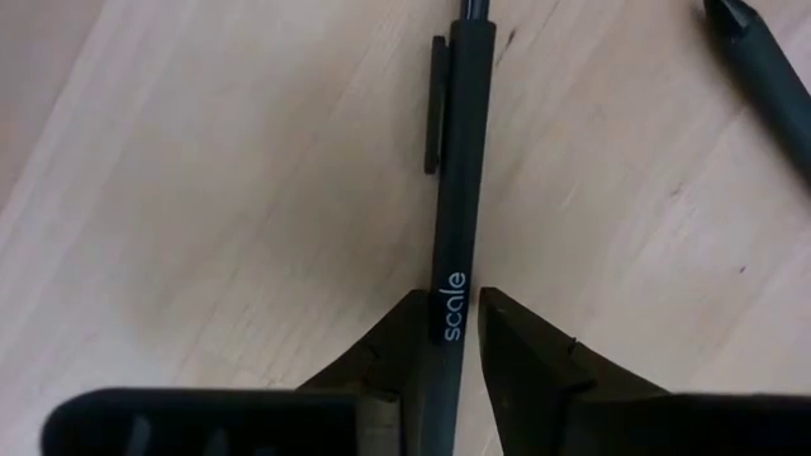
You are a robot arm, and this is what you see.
What vertical jog, in the gripper's own frame, puts the fingertips in line with the black pen at pixel [769, 81]? A rough figure will do. up by 56 millimeters
To grab the black pen at pixel [769, 81], do I steer left or right? right
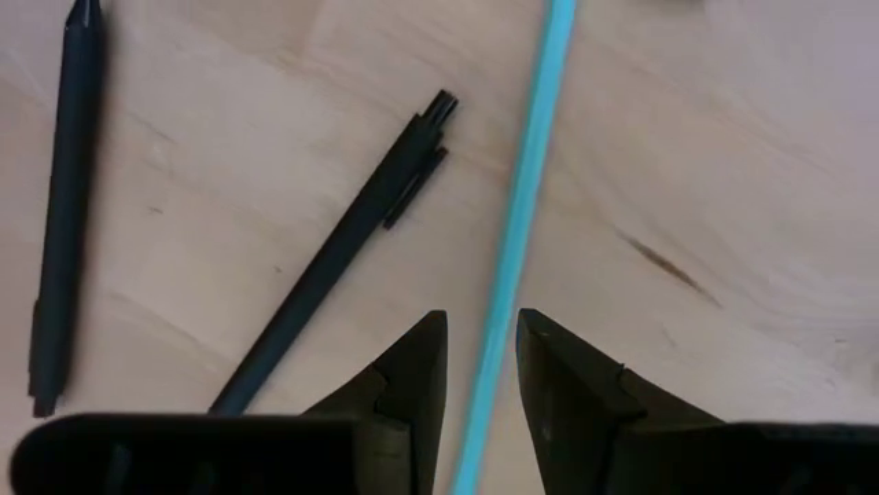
What vertical jog, in the gripper's own frame, puts the fingertips in line with the black pen at pixel [80, 87]? A rough figure will do. up by 57 millimeters
To grab the black pen at pixel [80, 87], do I steer left or right? left
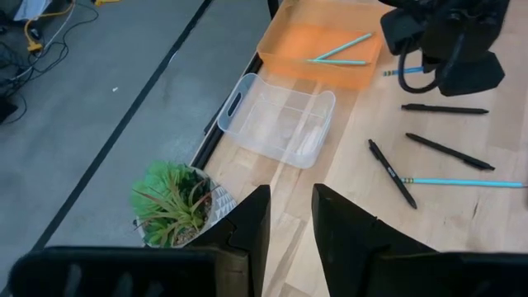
To grab the black pen at pixel [373, 147], do I steer left or right? right
